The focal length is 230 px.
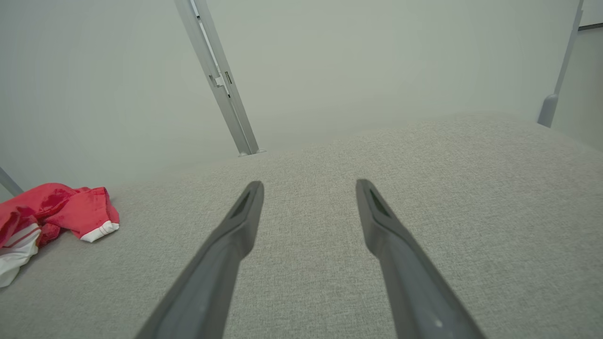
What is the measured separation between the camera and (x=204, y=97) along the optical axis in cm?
71.7

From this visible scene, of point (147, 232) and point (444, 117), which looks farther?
point (444, 117)

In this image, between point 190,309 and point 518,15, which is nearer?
point 190,309

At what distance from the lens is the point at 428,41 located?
61.9cm

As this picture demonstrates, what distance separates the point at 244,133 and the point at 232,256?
0.742 meters

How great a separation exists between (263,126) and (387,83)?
40.4 centimetres

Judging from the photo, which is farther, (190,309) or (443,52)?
(443,52)

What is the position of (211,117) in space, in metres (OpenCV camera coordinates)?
(-0.289, -0.165, 0.752)

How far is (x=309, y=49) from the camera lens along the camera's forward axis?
0.640 m

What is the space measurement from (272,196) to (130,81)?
2.212 ft

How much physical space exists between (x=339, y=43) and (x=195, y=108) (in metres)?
0.480

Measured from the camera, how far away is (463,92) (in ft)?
2.249

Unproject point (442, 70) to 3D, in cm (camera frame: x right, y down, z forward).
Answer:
(40.5, -28.2, 65.7)

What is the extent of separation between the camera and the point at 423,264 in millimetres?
67

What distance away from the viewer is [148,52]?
651mm

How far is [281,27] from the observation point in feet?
2.012

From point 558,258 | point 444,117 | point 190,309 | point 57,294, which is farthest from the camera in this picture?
point 444,117

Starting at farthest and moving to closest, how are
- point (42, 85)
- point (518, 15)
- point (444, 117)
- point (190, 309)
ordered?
point (42, 85)
point (518, 15)
point (444, 117)
point (190, 309)

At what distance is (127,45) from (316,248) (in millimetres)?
777

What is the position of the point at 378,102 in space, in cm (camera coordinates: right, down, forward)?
(24.0, -20.3, 71.0)

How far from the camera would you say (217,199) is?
35.0 cm

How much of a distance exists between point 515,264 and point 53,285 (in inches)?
19.94

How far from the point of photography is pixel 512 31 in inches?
23.46
